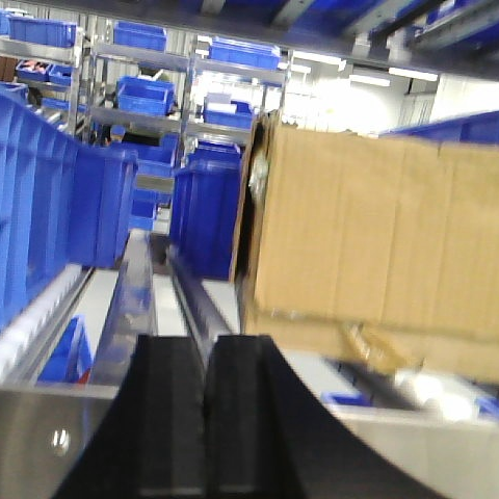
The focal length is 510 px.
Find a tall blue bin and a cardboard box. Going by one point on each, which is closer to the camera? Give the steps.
Tall blue bin: pixel (207, 187), depth: about 72.8 cm
Cardboard box: pixel (401, 239), depth: about 41.4 cm
Depths: 41.4 < 72.8
Closer to the camera: cardboard box
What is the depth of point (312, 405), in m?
0.09
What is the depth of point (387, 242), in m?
0.41
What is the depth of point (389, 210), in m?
0.41
